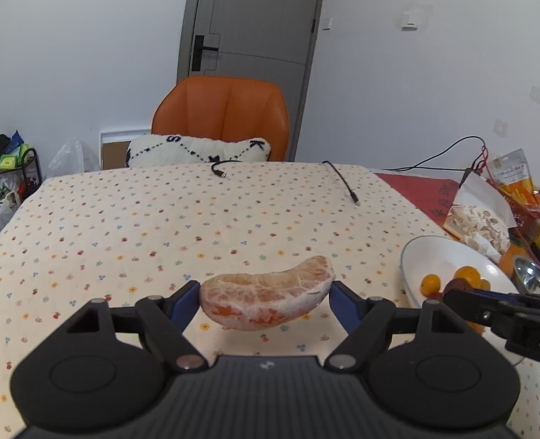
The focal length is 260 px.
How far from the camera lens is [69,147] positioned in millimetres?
1101

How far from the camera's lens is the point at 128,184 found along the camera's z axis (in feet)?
1.24

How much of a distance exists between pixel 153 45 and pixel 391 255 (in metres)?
1.61

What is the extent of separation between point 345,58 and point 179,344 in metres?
1.59

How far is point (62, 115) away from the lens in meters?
1.14

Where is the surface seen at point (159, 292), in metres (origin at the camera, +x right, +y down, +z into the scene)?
(-0.100, 0.066, 0.216)

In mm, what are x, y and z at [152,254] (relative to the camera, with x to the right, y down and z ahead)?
(-125, 37, 256)

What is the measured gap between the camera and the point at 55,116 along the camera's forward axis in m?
1.11

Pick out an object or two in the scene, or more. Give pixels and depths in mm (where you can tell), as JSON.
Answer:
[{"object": "cluttered rack", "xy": [11, 172]}, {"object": "plate", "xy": [430, 256], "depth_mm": 286}, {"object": "white cushion", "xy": [200, 151], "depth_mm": 779}, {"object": "red mat", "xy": [420, 193], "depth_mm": 551}, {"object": "peeled pomelo segment", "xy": [266, 293], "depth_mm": 131}, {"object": "orange chair", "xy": [222, 116], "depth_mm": 863}]

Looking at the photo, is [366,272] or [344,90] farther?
[344,90]

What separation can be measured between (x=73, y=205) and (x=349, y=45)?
1514 mm

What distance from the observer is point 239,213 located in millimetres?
351

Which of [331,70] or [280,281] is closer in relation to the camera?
[280,281]

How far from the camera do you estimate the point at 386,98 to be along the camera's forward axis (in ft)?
3.42

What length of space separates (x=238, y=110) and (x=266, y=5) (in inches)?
41.62

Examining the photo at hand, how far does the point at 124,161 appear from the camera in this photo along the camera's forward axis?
54.73 inches

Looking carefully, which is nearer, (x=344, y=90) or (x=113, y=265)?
(x=113, y=265)

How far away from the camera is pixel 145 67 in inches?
48.30
